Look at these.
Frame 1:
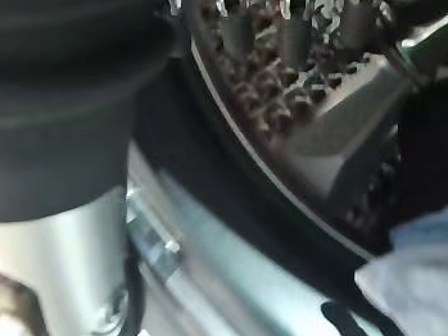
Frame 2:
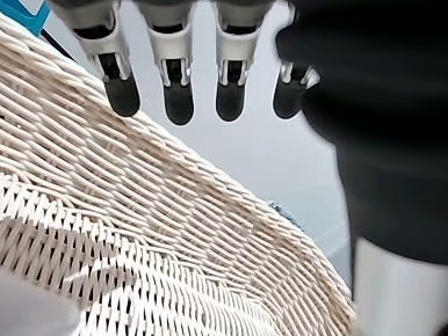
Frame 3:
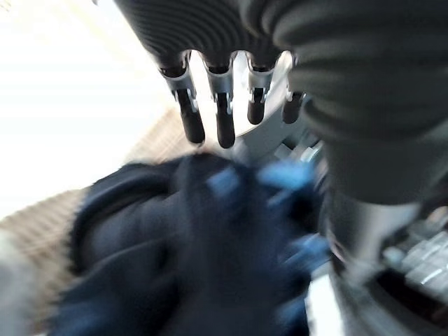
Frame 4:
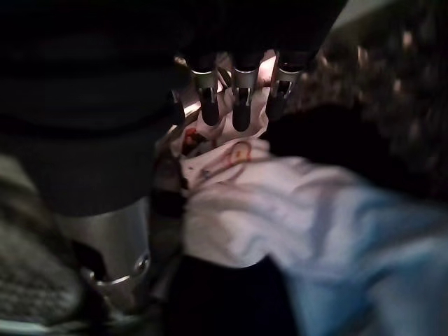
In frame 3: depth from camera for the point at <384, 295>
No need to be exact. about 0.15 m
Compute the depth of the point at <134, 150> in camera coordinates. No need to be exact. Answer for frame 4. about 0.07 m
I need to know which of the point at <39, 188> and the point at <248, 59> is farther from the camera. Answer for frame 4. the point at <248, 59>
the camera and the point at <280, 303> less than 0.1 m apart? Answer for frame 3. no
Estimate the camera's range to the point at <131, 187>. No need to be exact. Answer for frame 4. about 0.08 m
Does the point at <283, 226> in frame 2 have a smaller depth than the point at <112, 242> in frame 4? no
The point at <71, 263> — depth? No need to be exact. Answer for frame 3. about 0.17 m
